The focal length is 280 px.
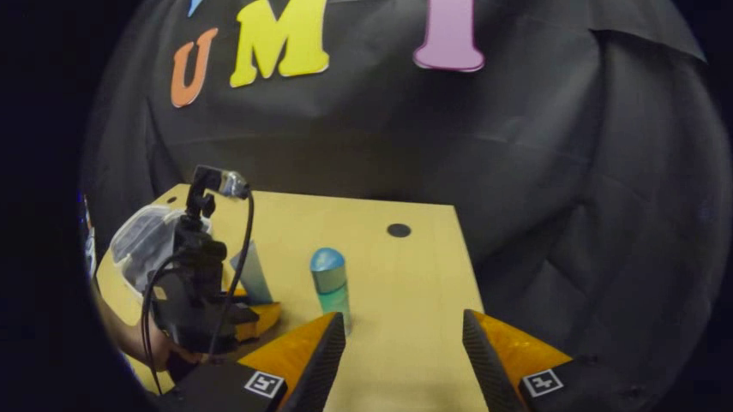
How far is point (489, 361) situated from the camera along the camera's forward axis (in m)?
0.088

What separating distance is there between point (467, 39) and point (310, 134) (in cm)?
48.5

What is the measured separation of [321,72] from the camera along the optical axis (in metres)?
0.641

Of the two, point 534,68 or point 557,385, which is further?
point 534,68

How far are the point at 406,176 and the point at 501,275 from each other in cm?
49.1

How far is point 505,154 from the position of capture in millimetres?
654

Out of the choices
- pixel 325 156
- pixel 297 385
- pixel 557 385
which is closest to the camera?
pixel 557 385

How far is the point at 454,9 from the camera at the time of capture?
0.504m

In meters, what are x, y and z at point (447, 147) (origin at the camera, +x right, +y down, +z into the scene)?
(0.202, -0.170, 0.677)

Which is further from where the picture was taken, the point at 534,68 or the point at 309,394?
the point at 534,68

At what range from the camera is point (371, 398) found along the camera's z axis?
263mm

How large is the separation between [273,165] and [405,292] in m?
0.563

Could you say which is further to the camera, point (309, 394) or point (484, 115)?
point (484, 115)

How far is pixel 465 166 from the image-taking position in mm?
691

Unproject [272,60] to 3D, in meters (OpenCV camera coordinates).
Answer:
(-0.270, -0.452, 0.648)

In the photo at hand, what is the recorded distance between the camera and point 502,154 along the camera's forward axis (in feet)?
2.150

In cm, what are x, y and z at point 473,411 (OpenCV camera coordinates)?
(11.6, 27.2, 22.5)

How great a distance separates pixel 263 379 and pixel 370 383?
0.285 metres

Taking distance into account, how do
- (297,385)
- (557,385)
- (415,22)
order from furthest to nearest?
(415,22)
(297,385)
(557,385)

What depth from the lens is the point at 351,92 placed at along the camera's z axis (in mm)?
653

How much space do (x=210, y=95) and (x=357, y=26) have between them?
48.2cm

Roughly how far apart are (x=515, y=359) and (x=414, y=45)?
69.7 cm

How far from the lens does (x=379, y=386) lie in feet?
0.920
